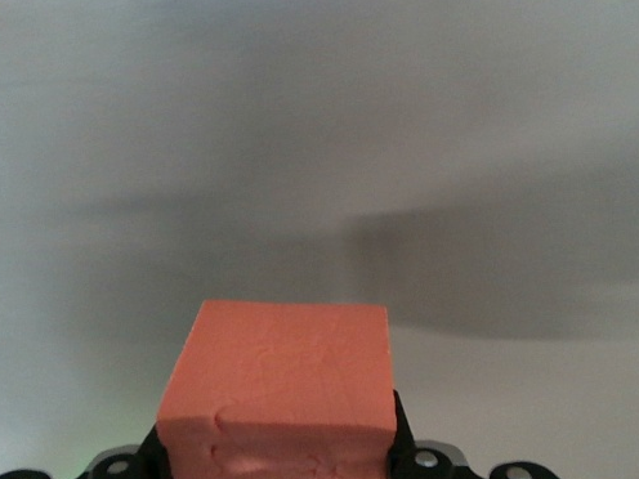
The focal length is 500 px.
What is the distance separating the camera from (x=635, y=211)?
0.626 feet

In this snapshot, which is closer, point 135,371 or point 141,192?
point 141,192

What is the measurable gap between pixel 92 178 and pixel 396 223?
0.478 ft

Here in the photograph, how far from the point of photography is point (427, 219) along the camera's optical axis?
21.7cm

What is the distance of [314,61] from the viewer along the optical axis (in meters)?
0.191

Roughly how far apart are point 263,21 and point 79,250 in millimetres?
153

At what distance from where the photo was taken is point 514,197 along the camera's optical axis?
201 mm

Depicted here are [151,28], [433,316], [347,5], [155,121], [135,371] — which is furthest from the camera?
[135,371]

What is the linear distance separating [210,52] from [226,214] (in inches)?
2.91

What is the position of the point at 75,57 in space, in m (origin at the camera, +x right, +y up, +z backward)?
(-0.106, 0.079, -0.213)

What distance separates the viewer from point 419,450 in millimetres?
118

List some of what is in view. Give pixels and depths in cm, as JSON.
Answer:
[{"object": "orange block", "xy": [276, 416], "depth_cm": 13.1}]

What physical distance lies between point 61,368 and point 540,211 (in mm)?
276

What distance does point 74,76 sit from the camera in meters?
0.217

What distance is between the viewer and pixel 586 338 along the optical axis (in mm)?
229

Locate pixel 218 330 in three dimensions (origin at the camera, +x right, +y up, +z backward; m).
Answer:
(-0.034, -0.030, -0.166)

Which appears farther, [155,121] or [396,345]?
[396,345]

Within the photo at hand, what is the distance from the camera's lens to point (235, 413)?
0.432 feet
